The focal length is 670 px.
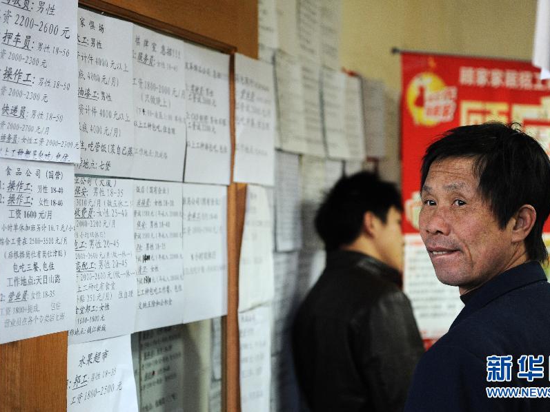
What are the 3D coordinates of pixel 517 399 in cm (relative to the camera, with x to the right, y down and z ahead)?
(39, 31, 106)

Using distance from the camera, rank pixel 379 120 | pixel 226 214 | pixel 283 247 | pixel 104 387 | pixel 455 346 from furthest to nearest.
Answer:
pixel 379 120 → pixel 283 247 → pixel 226 214 → pixel 104 387 → pixel 455 346

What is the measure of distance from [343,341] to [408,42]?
1.63 meters

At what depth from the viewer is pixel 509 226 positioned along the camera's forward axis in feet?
4.17

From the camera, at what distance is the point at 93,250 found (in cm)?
145

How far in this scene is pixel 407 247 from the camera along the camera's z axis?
2932 millimetres

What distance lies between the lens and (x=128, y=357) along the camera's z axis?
154 cm

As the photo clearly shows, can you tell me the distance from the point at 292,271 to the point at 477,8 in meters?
1.77

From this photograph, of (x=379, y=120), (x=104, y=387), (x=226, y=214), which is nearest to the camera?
(x=104, y=387)

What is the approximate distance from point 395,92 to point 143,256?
1926 millimetres

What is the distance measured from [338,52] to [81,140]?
5.20 ft

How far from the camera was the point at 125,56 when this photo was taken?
5.05 feet

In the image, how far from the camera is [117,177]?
1.53 m

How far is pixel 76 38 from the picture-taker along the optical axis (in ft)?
4.50

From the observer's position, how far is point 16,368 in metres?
1.24

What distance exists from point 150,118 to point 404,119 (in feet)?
5.24

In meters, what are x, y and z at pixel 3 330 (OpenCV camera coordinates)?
(-0.49, 0.22, 1.21)

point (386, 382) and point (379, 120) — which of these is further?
point (379, 120)

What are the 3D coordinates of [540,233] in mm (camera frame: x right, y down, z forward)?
(529, 56, 1328)

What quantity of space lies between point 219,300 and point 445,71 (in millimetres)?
1710

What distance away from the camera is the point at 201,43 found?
1792 mm

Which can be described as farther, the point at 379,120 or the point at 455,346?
the point at 379,120
